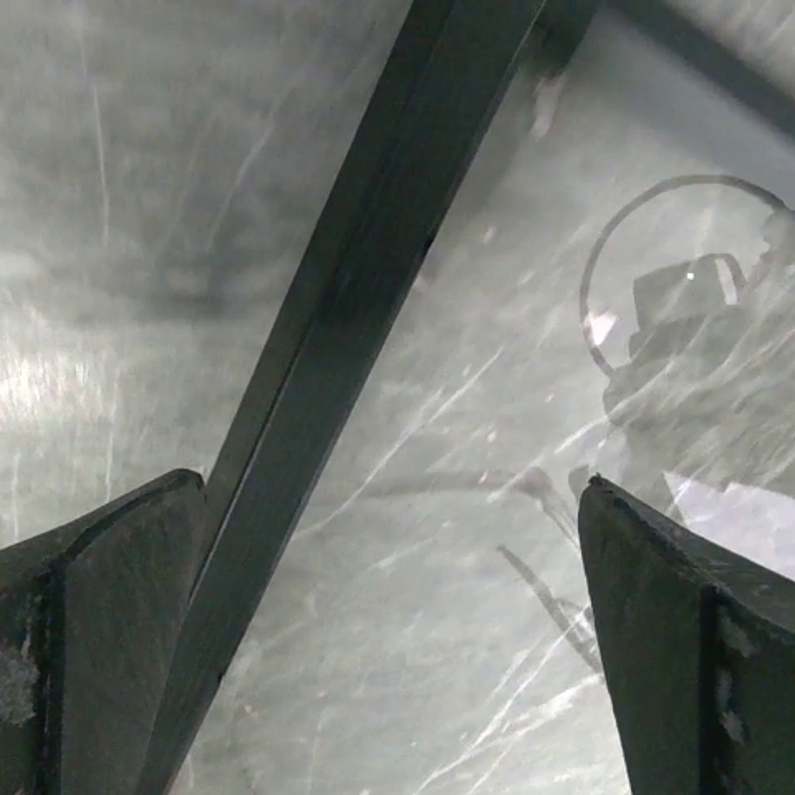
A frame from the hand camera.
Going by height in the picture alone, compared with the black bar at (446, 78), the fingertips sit lower.
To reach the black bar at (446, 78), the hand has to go right.
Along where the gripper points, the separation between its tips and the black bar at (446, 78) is 81 mm.
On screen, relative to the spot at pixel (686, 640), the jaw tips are higher.
